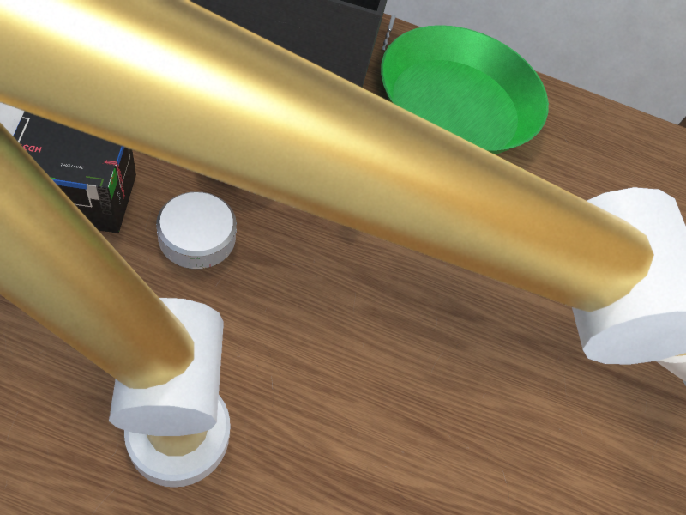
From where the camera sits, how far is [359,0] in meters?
0.940

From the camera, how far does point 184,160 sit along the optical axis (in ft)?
0.700

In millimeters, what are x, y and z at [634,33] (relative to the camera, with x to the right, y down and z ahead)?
(550, -420, 1169)

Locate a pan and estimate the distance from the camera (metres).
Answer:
(466, 86), 0.914 metres

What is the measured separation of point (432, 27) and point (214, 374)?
0.671 m

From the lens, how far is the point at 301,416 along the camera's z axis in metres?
0.617

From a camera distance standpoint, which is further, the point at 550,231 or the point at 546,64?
the point at 546,64

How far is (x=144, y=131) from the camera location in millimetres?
198

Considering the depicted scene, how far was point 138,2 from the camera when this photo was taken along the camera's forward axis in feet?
0.611

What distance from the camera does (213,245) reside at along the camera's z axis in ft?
2.165

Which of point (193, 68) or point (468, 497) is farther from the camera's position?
point (468, 497)

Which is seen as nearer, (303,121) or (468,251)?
(303,121)

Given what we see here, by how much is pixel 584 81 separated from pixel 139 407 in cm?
118.0

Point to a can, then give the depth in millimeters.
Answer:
(196,230), 666 millimeters

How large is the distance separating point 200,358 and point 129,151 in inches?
13.81

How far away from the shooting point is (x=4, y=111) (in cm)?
73.8

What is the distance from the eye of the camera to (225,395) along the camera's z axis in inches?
24.18

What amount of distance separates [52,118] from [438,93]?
29.98 inches

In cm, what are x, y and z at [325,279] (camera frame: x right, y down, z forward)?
(-2.0, 2.5, 70.4)
